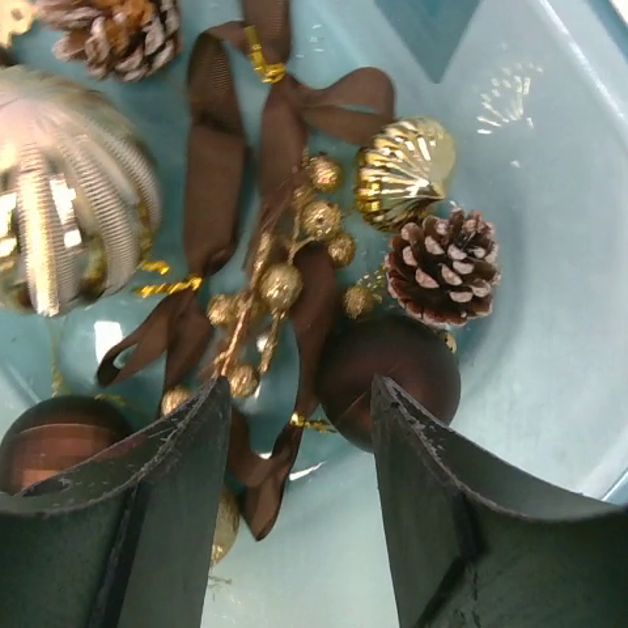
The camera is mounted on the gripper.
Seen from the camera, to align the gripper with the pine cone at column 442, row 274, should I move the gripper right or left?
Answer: right
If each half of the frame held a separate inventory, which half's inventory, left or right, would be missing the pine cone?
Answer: left
